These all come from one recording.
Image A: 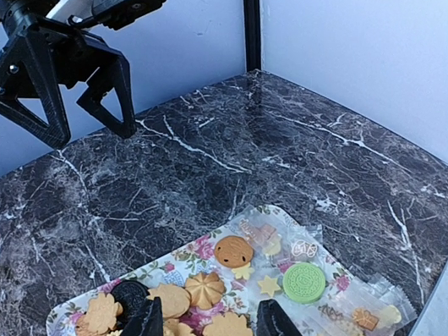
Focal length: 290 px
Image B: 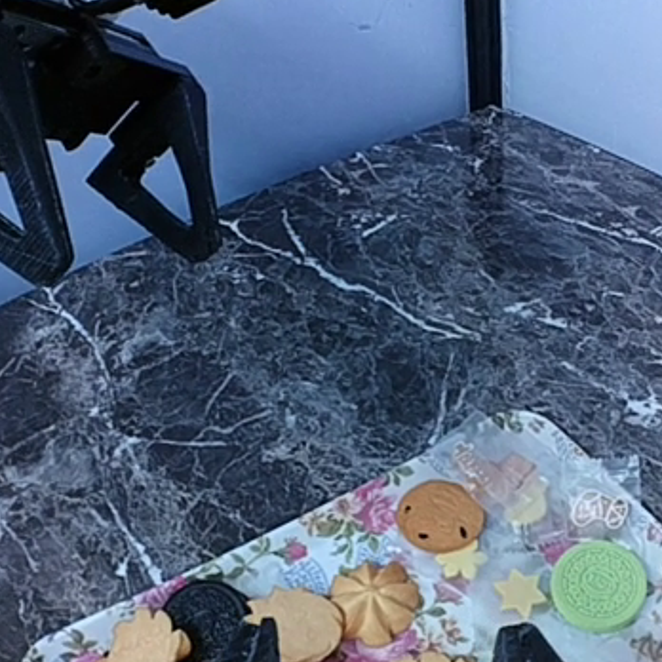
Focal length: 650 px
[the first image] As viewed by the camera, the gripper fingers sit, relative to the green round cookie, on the left.
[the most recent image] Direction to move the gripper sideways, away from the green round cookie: left.
